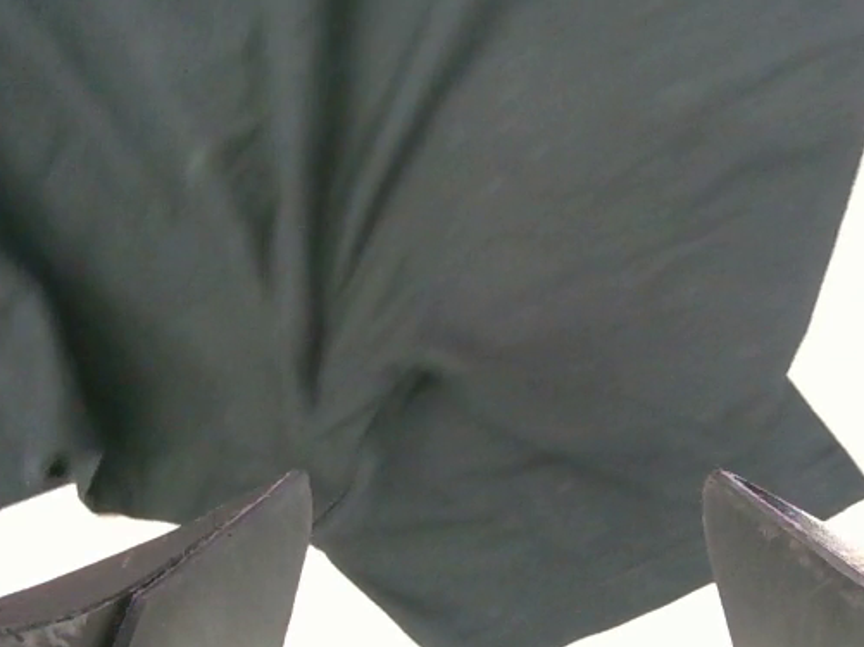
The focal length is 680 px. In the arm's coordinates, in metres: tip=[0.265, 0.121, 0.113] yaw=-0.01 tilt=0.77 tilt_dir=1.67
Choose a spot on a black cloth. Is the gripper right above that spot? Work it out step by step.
Black cloth: at (533, 554)
Where the gripper would land: (540, 426)
Offset right in the image ≈ -0.003 m
Offset up in the image ≈ -0.049 m
Image right, in the arm's axes = (cos(yaw), sin(yaw)) = (cos(-0.01), sin(-0.01)) = (1.000, -0.010)
Image up, in the arm's axes = (-sin(yaw), cos(yaw)) = (0.010, 1.000)
Move = offset right * image right + offset up * image up = -0.003 * (1.000, -0.010) + (-0.049) * (0.010, 1.000) = (-0.003, -0.049) m
Goal = tip + move = (0.265, 0.121) + (-0.003, -0.049) = (0.262, 0.072) m
Distance to move = sqrt((-0.003)^2 + (-0.049)^2) = 0.049 m
Lined up (within 0.02 m)? 0.049 >= 0.02, so no
